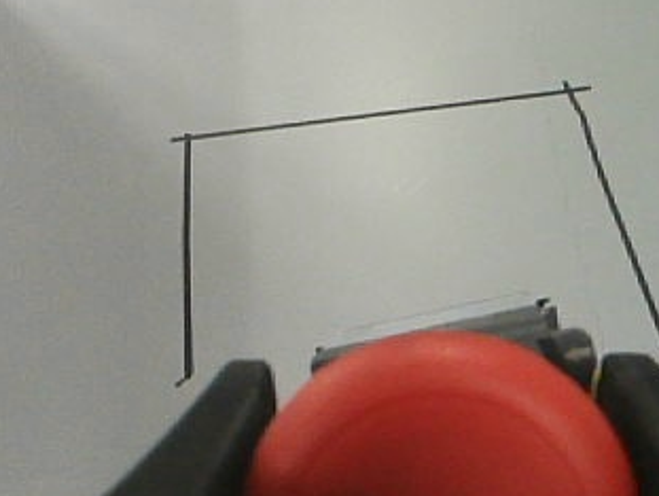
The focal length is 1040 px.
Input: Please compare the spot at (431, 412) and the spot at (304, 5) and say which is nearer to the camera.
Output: spot at (431, 412)
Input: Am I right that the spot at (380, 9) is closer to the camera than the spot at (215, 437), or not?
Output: Nope.
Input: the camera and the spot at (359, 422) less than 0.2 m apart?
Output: Yep.
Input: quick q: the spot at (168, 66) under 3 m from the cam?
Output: Yep.
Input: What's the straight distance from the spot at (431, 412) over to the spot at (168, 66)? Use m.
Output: 1.69
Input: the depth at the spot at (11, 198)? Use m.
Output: 1.59
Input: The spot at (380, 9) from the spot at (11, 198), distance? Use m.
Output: 0.67
